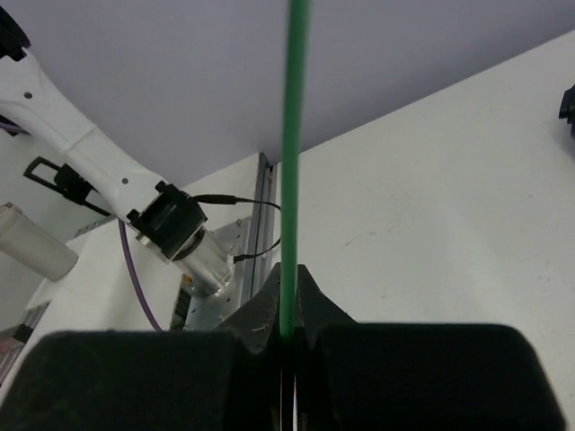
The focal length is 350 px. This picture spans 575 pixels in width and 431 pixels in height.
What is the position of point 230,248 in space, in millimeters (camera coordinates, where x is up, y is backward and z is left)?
(-47, -547, 95)

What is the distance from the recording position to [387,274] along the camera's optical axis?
15.54 inches

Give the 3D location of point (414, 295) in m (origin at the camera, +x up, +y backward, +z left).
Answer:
(-0.080, -0.361, -0.126)

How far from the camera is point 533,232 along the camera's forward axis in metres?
0.345

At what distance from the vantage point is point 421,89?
24.62 inches

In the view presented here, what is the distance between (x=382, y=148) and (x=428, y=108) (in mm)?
104

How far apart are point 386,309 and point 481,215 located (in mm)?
149

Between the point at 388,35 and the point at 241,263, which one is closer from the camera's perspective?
the point at 241,263

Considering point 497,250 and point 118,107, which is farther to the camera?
point 118,107

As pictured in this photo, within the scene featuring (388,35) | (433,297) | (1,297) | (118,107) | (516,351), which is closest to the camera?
(516,351)

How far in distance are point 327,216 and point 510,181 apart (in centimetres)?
23.0

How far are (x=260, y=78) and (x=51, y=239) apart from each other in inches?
23.04

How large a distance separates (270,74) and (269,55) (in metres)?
0.032

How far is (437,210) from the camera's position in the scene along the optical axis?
1.381 feet

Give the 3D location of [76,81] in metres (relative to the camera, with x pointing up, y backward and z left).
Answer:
(0.247, -0.630, 0.388)

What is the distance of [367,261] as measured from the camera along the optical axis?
0.420 metres

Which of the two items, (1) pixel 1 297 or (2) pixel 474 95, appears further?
(1) pixel 1 297

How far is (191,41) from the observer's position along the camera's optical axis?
58.5 cm

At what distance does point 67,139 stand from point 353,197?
35.7cm

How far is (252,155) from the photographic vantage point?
0.730 m

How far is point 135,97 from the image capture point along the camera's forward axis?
651 millimetres

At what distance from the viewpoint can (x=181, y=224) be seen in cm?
42.4

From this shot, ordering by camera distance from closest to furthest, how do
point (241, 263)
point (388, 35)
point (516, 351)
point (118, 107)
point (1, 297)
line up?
1. point (516, 351)
2. point (241, 263)
3. point (388, 35)
4. point (118, 107)
5. point (1, 297)
